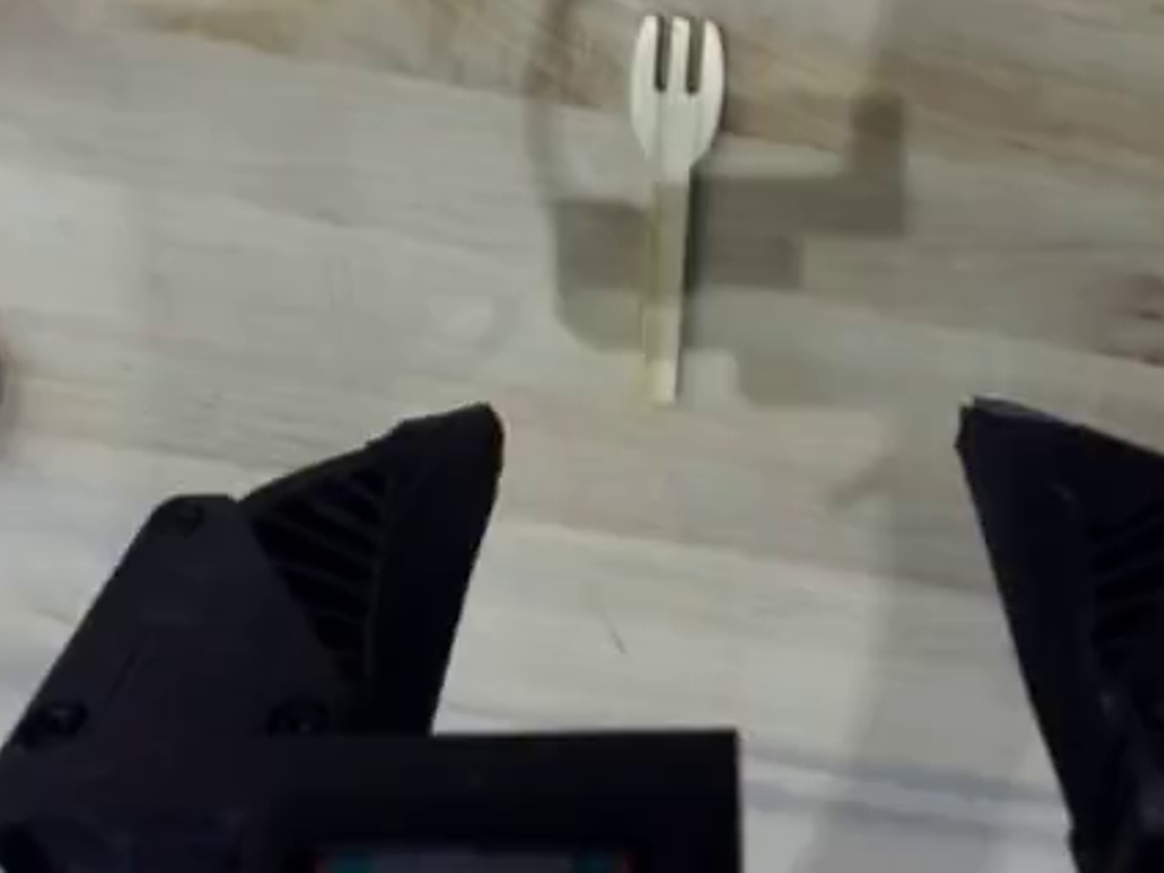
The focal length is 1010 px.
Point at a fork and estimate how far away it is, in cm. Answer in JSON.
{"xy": [676, 53], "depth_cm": 26.9}
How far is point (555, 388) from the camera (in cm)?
31.6
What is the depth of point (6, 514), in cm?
34.6
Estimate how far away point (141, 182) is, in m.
0.30
